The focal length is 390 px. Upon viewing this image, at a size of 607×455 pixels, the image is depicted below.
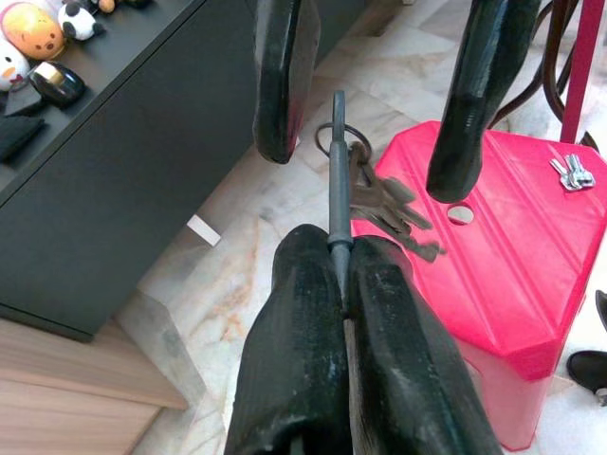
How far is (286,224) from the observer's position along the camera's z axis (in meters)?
1.112

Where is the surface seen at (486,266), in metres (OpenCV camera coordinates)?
(0.187, 0.042, 0.396)

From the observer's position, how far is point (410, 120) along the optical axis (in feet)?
3.719

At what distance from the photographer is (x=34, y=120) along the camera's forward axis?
702 mm

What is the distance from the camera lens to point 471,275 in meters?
0.397

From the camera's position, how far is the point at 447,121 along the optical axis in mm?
91

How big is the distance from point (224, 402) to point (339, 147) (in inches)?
36.34

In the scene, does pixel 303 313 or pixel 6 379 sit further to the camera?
pixel 6 379

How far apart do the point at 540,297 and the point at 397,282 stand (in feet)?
1.197

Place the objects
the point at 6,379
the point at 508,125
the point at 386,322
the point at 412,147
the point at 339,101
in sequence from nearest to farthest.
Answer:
the point at 386,322 → the point at 339,101 → the point at 412,147 → the point at 6,379 → the point at 508,125

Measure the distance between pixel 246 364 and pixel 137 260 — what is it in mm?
896

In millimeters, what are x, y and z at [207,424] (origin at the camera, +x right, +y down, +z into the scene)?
(-235, 468, 897)

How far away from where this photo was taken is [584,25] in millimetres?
422

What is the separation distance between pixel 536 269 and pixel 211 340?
83.3 cm

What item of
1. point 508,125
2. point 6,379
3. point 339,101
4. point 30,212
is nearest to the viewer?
point 339,101

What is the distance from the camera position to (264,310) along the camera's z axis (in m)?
0.069

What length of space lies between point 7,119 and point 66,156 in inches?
5.63

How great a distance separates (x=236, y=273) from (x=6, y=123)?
62.1 centimetres

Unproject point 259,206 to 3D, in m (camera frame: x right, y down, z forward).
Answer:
(-0.147, -0.064, 1.190)

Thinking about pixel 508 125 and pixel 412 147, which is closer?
pixel 412 147

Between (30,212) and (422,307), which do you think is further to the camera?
(30,212)

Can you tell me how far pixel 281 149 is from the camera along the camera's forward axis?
0.108m

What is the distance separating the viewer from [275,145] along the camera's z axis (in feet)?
0.352
